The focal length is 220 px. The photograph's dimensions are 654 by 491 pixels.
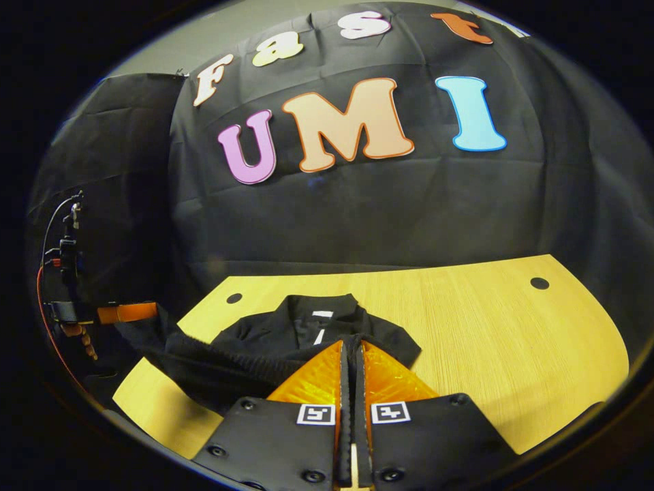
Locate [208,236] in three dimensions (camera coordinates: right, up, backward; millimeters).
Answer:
(-556, 59, -954)

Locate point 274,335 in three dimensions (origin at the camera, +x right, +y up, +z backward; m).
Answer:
(-0.110, -0.206, -0.417)

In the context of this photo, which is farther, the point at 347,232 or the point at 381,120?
the point at 347,232

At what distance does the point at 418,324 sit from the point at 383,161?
19.73 inches

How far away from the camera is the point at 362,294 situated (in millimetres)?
527

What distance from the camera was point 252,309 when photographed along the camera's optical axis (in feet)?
1.825

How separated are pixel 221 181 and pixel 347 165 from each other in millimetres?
531

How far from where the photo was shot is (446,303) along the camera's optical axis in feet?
1.350

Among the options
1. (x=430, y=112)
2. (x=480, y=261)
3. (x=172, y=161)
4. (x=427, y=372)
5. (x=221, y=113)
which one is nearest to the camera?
(x=427, y=372)

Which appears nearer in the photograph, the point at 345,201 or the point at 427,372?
the point at 427,372

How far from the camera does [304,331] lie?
43.3 cm

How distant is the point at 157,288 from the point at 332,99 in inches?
46.23

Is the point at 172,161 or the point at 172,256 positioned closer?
the point at 172,161

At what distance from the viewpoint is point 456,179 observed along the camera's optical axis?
532 mm

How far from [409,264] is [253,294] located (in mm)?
503

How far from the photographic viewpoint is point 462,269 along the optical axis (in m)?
0.513

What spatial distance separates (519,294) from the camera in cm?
34.4

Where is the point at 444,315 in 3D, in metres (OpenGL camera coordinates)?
(0.232, -0.152, -0.379)

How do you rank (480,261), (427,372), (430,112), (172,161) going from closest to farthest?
(427,372) < (430,112) < (480,261) < (172,161)

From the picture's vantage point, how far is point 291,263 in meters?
0.855

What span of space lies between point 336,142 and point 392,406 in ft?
2.318

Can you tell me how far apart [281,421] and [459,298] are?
0.476m

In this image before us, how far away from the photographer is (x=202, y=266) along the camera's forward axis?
3.405 feet
